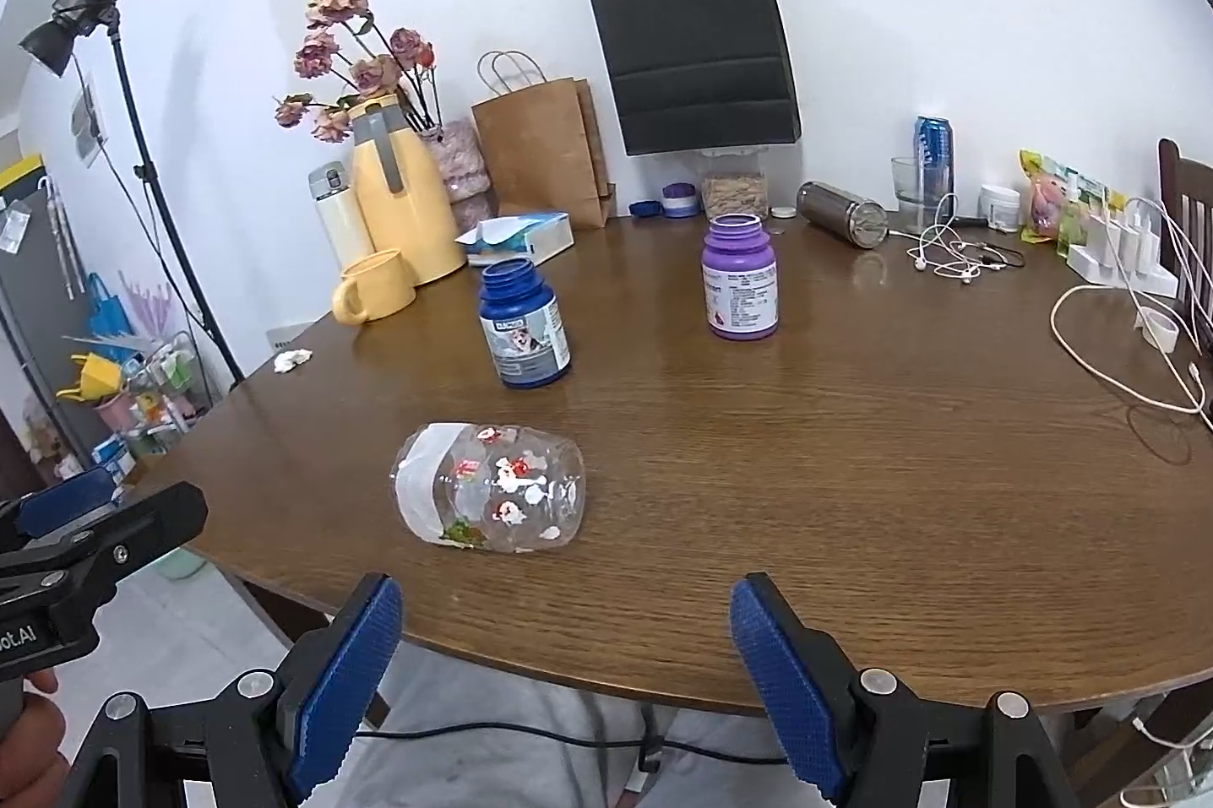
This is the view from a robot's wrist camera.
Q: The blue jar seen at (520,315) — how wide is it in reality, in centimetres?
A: 6.0 cm
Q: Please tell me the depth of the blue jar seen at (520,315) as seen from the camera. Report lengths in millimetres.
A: 386 mm
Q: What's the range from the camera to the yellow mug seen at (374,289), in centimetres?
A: 65.5 cm
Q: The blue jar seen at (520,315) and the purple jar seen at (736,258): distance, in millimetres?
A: 175 mm
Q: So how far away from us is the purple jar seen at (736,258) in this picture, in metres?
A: 0.377 m
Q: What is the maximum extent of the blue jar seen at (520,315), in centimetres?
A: 10.4 cm
